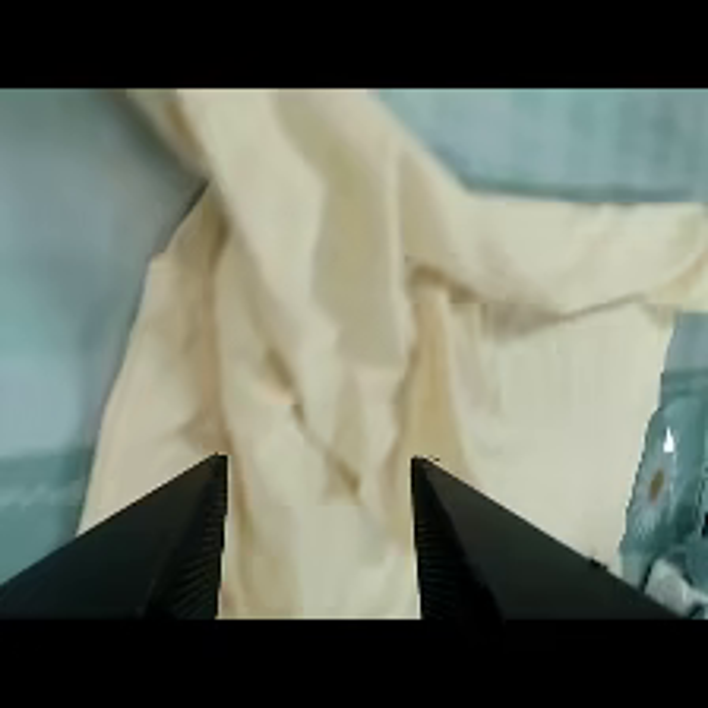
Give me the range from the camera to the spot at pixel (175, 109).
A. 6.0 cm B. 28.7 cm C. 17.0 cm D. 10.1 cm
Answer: B
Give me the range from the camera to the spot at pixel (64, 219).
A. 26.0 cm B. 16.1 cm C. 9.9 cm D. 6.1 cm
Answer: A
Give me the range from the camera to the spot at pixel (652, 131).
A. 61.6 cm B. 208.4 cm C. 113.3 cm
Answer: A
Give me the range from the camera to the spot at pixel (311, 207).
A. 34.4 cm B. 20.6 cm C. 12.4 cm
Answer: A
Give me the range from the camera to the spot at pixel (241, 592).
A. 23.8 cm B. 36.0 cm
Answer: B
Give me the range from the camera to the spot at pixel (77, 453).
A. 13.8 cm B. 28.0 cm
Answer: B
